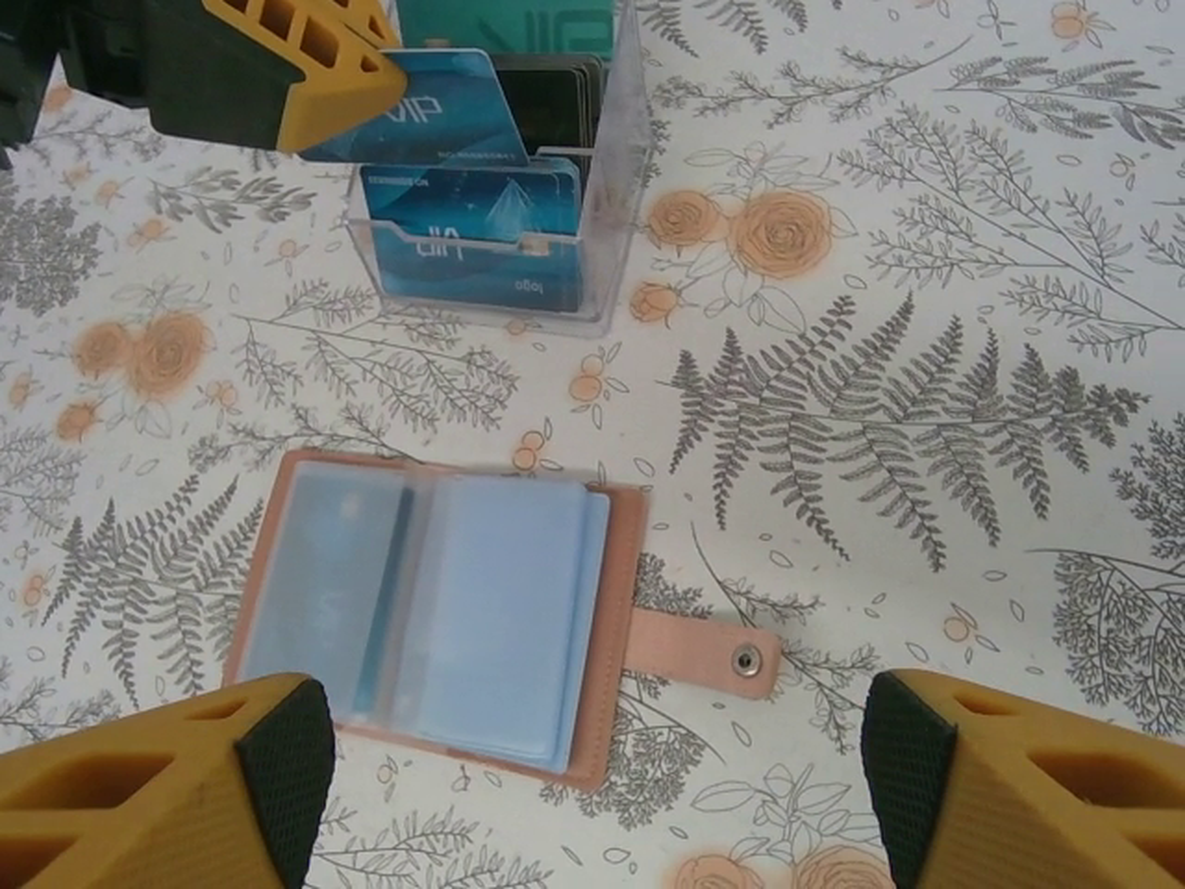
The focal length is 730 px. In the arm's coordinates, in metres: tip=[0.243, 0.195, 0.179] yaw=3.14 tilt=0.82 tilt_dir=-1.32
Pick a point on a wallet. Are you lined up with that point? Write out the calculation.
Wallet: at (454, 602)
Where the gripper would land if lowered vertically: (724, 697)
Gap right in the image ≈ -0.096 m
Gap up in the image ≈ 0.034 m
Image right, in the arm's axes = (cos(yaw), sin(yaw)) = (cos(3.14), sin(3.14)) = (-1.000, 0.002)
Image up, in the arm's axes = (-sin(yaw), cos(yaw)) = (-0.002, -1.000)
Move = gap right * image right + gap up * image up = -0.096 * (-1.000, 0.002) + 0.034 * (-0.002, -1.000) = (0.096, -0.034) m
Goal = tip + move = (0.243, 0.195) + (0.096, -0.034) = (0.339, 0.161) m
Distance to move = sqrt(0.096^2 + (-0.034)^2) = 0.102 m
Lined up (within 0.02 m)? 0.102 >= 0.02, so no
